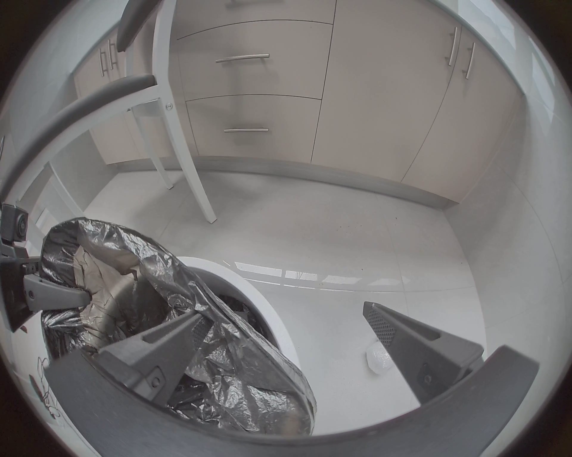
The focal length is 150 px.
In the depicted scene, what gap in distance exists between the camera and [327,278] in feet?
1.301

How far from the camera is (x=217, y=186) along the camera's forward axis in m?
0.597

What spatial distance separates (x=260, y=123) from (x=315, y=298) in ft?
1.791

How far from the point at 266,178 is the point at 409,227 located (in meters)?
0.641

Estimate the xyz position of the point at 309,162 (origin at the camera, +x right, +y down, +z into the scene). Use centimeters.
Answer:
(8.5, -24.1, 53.3)

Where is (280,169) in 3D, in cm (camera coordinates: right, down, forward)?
(-2.6, -25.4, 63.4)

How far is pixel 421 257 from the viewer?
17.76 inches

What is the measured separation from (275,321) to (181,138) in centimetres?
37.8

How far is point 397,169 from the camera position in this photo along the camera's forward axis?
486 mm

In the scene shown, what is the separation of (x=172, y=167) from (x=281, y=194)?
61.1 centimetres

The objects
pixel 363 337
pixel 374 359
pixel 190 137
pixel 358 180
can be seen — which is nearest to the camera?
pixel 374 359

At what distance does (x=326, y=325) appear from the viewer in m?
0.323

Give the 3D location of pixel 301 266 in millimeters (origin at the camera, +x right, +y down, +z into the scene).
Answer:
(42, 104, 414)

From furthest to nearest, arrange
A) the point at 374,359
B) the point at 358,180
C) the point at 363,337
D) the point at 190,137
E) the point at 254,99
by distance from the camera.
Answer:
the point at 358,180 > the point at 190,137 > the point at 254,99 > the point at 363,337 > the point at 374,359

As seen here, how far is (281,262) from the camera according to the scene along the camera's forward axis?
417 millimetres

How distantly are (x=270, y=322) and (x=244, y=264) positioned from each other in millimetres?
307

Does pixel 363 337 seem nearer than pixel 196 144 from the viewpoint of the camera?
Yes

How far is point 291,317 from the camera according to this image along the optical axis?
1.087 ft

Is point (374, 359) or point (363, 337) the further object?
point (363, 337)

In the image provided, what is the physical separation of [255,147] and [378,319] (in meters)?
0.581

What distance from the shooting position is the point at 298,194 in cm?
59.8

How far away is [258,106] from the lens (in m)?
0.394

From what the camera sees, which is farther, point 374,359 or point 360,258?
point 360,258
